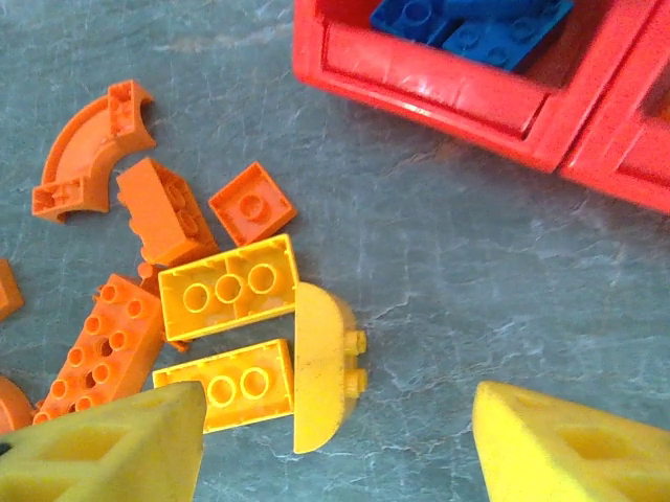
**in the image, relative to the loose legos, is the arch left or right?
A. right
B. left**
B

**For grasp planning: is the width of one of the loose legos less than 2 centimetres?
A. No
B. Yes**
A

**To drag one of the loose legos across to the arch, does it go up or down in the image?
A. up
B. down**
A

